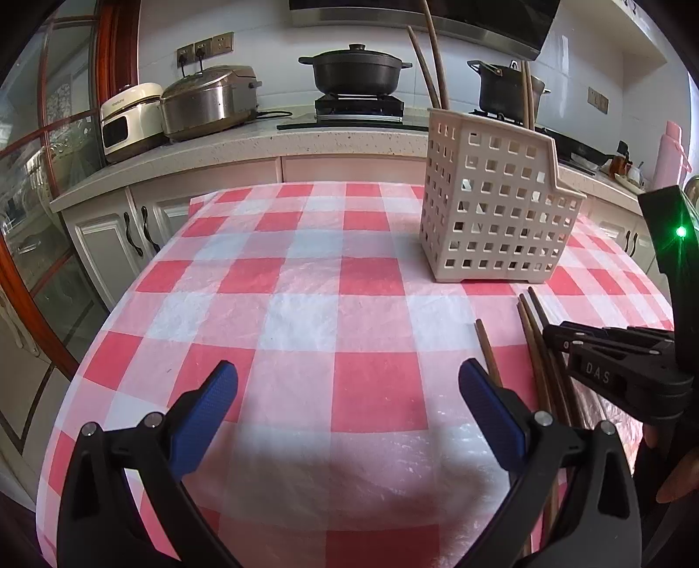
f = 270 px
[request] I need to know: is the kitchen counter at 262,144 over 76 centimetres from the camera?
[reply] No
[request] What depth would a depth sensor at the camera report for the black pot at 356,66, in cm? Leave out the unit.
[reply] 46.5
[request] What depth would a depth sensor at the camera report for the loose chopsticks at 535,332, in cm? Leave out the unit.
[reply] 18.1
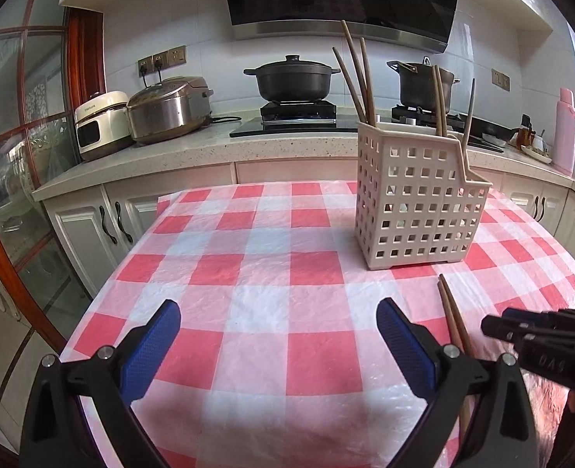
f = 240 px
[request] I need to know: is the rice cooker at 170,107 over 30 centimetres from the camera?
[reply] Yes
[request] What depth would a depth sensor at the camera report for the white appliance at 101,123, in cm? Leave out the unit.
[reply] 58.3
[request] What depth would a depth sensor at the camera report for the surface at 401,181, in cm? Leave out the unit.
[reply] 19.2
